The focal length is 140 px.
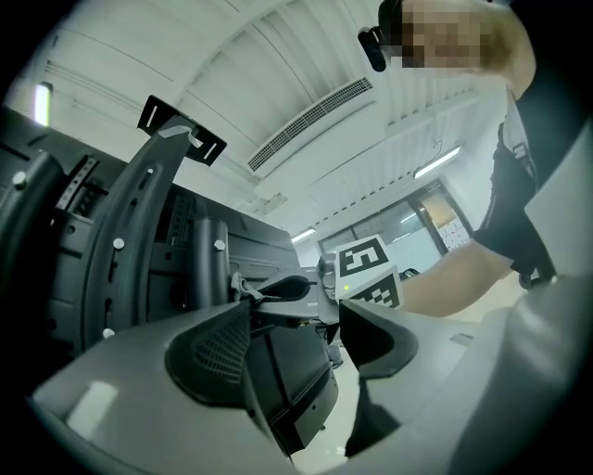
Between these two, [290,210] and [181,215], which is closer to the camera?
[181,215]

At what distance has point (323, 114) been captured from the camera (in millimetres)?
983

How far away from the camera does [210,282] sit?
130mm

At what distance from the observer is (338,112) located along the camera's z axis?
3.229ft

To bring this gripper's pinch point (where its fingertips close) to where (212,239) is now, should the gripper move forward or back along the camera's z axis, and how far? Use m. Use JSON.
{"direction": "forward", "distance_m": 0.041}

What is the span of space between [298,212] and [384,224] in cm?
218.3

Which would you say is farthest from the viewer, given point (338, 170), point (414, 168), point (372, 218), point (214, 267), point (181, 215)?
point (372, 218)

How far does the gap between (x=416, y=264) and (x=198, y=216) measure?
377.1cm

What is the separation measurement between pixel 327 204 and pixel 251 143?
2.001m

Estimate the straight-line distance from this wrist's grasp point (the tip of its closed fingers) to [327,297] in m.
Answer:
0.054

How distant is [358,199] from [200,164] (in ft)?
10.158

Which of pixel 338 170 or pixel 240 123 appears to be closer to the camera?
pixel 240 123

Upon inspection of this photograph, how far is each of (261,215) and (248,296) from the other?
2.331 m

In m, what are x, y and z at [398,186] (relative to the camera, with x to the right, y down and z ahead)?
(2.402, -1.097, 2.755)

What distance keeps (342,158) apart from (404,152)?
160.0cm

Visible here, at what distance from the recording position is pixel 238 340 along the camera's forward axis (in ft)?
0.222

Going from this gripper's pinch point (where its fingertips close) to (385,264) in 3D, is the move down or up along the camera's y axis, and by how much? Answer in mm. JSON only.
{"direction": "up", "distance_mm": 25}

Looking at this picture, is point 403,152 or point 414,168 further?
point 414,168

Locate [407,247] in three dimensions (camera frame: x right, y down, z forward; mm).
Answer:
(2580, 308, 2749)

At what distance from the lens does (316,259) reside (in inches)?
143.32

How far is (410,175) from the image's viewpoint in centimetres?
255.9

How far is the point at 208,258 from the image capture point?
0.139 metres

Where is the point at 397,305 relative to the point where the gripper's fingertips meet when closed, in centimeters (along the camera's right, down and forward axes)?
(10.2, 2.5, 1.3)

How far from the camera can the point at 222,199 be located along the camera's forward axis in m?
1.915

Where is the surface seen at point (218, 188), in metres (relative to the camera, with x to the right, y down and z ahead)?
(-1.056, -0.616, 1.727)

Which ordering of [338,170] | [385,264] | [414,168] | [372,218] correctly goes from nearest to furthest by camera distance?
[385,264], [338,170], [414,168], [372,218]

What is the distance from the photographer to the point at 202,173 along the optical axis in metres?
1.437
